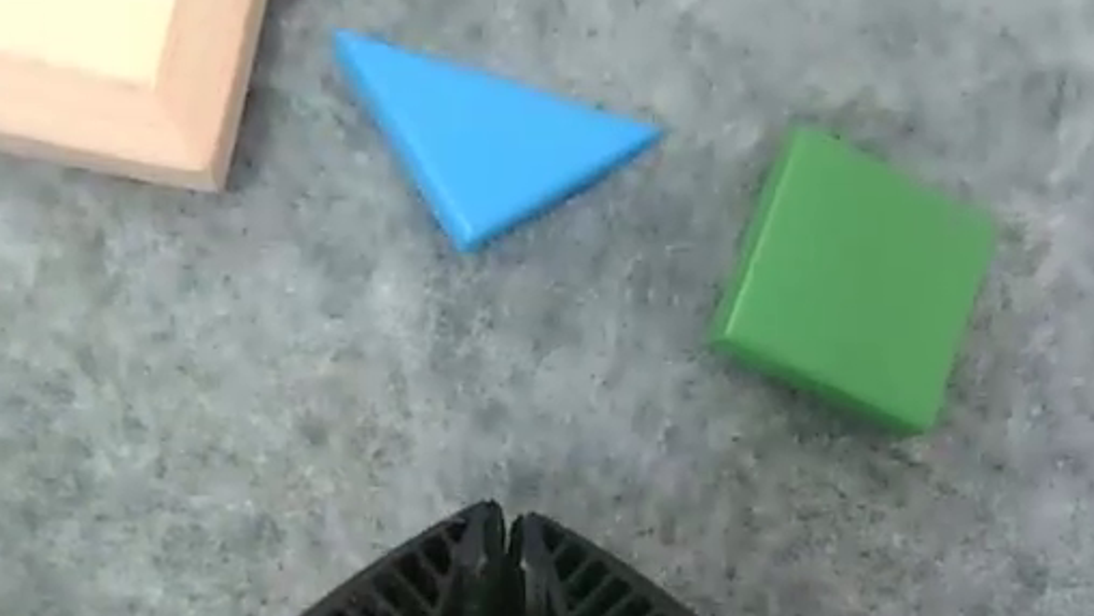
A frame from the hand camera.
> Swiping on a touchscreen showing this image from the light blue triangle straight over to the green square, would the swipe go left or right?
right
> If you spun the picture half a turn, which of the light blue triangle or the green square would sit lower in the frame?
the light blue triangle
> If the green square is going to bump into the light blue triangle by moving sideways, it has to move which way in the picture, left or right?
left
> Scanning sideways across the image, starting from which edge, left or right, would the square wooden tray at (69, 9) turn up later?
right
